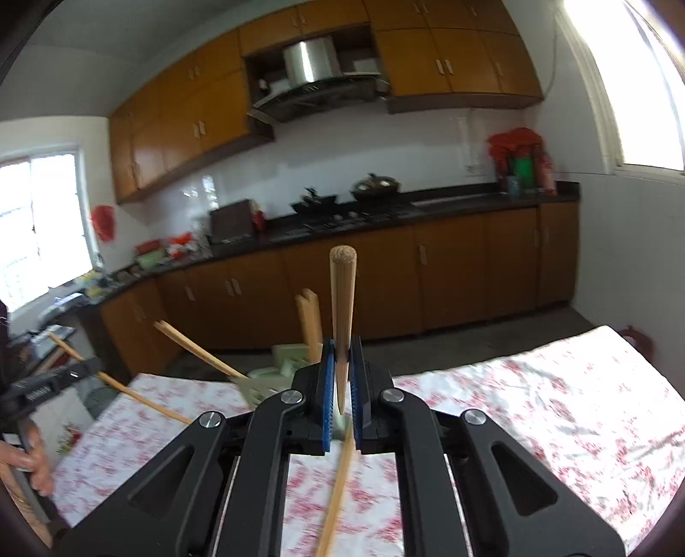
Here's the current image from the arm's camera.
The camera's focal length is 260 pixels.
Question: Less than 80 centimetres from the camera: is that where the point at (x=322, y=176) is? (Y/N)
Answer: N

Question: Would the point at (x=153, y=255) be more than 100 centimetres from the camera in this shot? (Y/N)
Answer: Y

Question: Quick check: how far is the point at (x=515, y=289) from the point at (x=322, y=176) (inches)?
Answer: 61.5 inches

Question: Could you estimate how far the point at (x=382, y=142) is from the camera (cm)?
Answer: 174.5 centimetres

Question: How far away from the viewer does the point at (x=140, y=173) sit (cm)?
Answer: 165.0 centimetres

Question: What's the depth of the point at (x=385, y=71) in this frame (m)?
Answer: 1.246 metres

